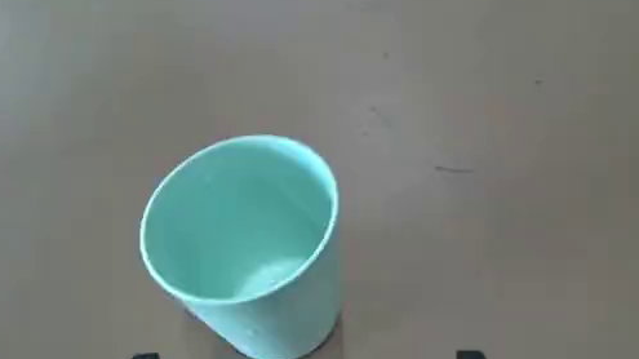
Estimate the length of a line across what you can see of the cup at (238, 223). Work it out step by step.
Physical size ≈ 9.2 cm
Edge pixels: (236, 139), (242, 352)
Apparent size = √((242 - 236)² + (352 - 139)²) = 213 px
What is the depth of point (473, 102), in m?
0.331
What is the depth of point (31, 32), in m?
0.464
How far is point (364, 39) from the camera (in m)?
0.393
